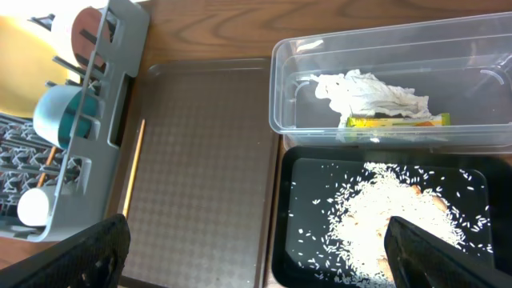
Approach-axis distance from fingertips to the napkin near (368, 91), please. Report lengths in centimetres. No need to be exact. 30 centimetres in the pointing direction.
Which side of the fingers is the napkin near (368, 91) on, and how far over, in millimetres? 164 millimetres to the right or so.
